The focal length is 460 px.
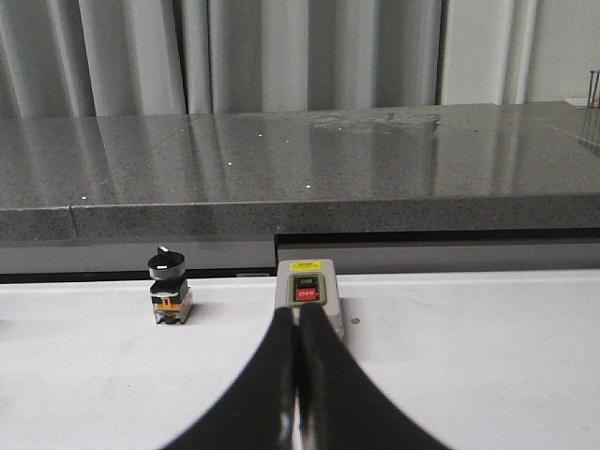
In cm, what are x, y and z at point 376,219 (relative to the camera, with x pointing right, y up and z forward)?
(8.7, -0.6, 50.6)

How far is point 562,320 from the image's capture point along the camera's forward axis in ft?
1.458

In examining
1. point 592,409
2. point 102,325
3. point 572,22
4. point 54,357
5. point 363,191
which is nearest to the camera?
point 592,409

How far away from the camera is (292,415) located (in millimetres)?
69

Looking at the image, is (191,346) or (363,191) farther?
(363,191)

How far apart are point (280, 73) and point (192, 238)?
2.213 ft

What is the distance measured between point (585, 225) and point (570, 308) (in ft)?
0.322

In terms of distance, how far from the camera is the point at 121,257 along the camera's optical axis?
546 mm

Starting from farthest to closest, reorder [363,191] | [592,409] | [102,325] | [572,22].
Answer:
[572,22], [363,191], [102,325], [592,409]

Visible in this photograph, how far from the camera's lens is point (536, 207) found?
49.4 cm

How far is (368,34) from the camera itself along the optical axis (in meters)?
1.048

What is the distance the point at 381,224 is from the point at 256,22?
748 mm

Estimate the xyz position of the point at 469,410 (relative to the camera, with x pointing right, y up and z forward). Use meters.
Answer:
(0.128, -0.146, 0.347)

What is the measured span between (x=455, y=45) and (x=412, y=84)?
12.2 centimetres

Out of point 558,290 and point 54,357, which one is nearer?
point 54,357

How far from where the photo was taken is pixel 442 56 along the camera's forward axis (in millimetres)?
1083

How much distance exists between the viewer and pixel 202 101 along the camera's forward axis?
1.077 m

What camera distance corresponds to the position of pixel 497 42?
40.73 inches

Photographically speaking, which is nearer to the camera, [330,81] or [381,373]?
[381,373]

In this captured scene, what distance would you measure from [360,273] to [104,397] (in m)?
0.301

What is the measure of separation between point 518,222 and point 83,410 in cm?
45.1

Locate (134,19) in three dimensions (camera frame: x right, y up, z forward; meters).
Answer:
(-0.357, 0.429, 1.025)

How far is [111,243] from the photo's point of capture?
1.764 ft
